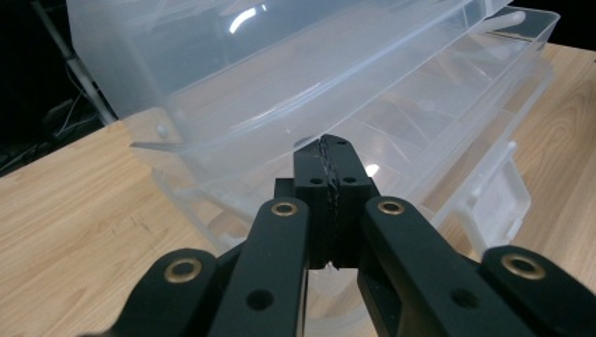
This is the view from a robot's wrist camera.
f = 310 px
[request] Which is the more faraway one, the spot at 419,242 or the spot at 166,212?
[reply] the spot at 166,212
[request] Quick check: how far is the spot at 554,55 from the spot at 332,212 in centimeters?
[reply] about 60.4 centimeters
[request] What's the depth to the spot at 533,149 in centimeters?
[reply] about 34.3 centimeters
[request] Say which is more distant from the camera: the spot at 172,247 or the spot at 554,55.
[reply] the spot at 554,55
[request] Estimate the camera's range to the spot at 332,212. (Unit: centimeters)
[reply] about 9.1 centimeters
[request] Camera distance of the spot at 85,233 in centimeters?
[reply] about 30.9 centimeters
